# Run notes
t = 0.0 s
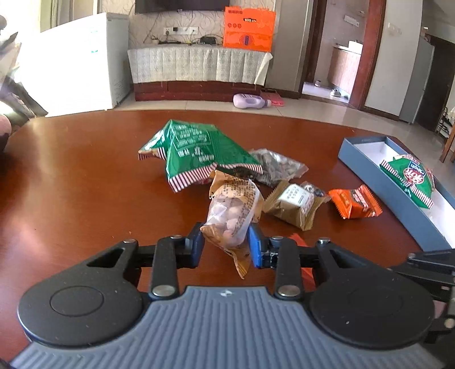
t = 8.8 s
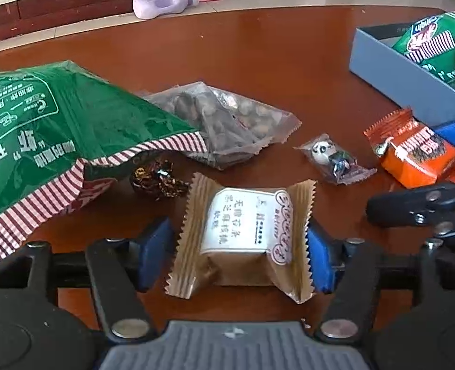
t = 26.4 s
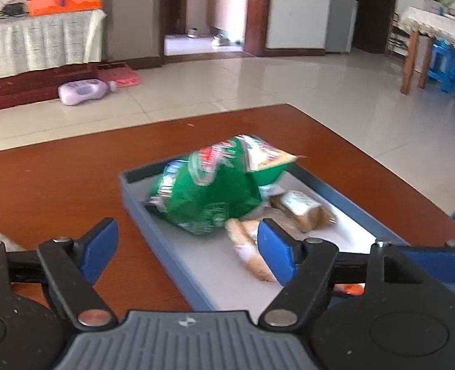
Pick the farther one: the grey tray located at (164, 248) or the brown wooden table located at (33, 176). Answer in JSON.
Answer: {"value": "brown wooden table"}
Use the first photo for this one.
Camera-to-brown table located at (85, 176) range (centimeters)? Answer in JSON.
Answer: {"value_cm": 26.5}
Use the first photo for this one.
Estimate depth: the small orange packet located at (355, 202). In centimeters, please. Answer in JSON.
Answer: {"value_cm": 23.5}
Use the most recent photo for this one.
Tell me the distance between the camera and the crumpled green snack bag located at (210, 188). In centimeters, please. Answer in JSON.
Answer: {"value_cm": 24.0}
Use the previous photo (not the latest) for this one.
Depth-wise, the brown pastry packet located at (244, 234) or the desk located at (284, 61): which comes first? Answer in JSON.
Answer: {"value": "brown pastry packet"}
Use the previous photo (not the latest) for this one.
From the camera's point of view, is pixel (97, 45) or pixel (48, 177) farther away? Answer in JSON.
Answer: {"value": "pixel (97, 45)"}
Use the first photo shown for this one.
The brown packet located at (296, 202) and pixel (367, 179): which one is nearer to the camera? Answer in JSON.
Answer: {"value": "brown packet located at (296, 202)"}
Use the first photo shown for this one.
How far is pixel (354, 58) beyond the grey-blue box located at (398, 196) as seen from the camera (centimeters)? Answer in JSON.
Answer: {"value_cm": 222.1}
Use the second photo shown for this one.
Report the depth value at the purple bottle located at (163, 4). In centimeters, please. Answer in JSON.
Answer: {"value_cm": 151.8}
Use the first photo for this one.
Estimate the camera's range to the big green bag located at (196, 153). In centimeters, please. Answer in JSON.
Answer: {"value_cm": 21.7}
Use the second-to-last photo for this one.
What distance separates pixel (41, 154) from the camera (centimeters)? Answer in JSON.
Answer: {"value_cm": 12.2}
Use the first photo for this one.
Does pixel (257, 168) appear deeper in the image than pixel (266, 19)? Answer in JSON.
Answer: {"value": false}
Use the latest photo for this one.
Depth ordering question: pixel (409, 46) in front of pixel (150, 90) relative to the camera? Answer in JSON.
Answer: {"value": false}
